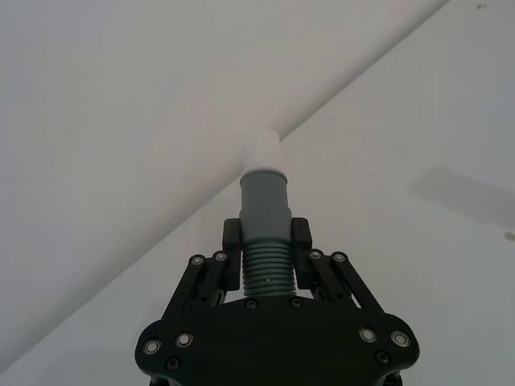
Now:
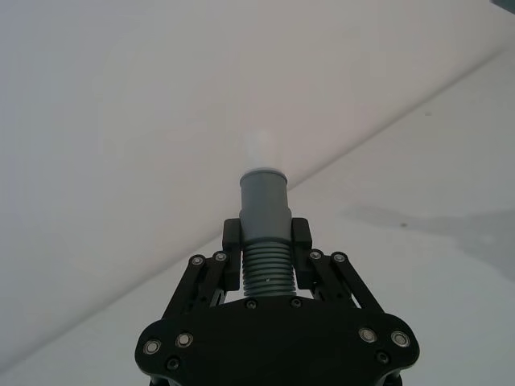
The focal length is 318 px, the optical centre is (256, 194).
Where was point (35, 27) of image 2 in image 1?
out of view
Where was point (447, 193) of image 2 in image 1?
out of view
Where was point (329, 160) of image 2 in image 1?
[341, 79]
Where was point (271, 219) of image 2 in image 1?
moved
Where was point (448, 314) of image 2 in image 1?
out of view
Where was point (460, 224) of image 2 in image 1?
out of view
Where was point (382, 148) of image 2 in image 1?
[420, 59]
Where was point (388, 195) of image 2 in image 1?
[460, 152]
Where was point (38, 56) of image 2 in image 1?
out of view
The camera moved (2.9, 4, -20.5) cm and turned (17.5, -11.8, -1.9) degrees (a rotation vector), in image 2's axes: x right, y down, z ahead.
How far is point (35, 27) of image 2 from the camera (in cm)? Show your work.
In image 1: out of view, so can't triangulate
Depth ≈ 23.9 cm
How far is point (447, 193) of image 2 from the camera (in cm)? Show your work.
In image 1: out of view, so can't triangulate
Depth ≈ 38.0 cm
